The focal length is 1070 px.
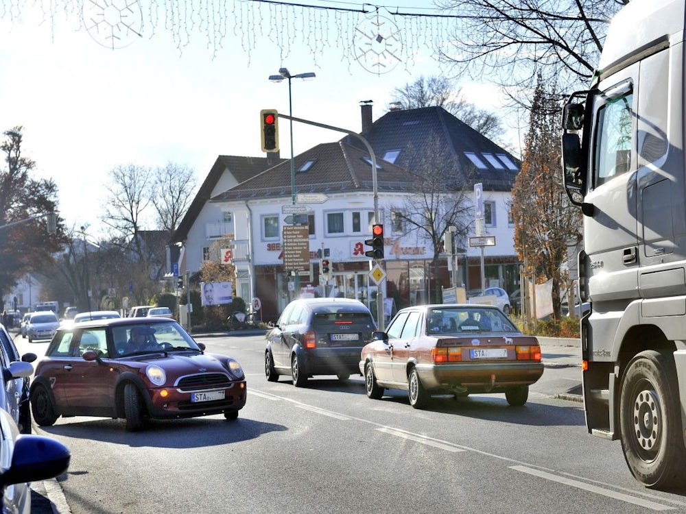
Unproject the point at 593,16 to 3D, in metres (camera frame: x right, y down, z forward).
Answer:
(4.24, -4.08, 18.12)

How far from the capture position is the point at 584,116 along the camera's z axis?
900 centimetres

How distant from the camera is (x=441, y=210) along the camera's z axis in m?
58.8

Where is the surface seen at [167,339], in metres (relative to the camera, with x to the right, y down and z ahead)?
(-2.41, 1.13, 14.67)

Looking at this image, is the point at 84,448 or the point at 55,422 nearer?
the point at 84,448

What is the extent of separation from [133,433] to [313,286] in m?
45.3

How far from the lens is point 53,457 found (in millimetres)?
3518

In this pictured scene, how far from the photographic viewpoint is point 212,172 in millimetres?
77625

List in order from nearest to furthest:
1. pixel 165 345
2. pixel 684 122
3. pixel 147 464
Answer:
pixel 684 122 < pixel 147 464 < pixel 165 345

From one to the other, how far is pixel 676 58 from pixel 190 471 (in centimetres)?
554

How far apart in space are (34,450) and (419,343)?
12.1 meters

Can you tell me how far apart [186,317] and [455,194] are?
1637cm

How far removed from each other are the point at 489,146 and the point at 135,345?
5723 centimetres

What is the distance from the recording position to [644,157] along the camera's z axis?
25.4 ft

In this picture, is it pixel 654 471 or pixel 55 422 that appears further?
pixel 55 422

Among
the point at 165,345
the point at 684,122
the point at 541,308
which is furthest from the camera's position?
the point at 541,308

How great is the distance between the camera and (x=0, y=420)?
414cm

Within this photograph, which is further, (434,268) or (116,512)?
(434,268)

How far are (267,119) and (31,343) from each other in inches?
1386

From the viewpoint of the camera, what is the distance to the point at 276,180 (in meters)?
63.2

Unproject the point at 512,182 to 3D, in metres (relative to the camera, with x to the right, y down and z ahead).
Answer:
(10.25, -4.49, 64.62)

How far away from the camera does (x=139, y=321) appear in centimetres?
1483

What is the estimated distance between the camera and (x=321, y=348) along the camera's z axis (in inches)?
802
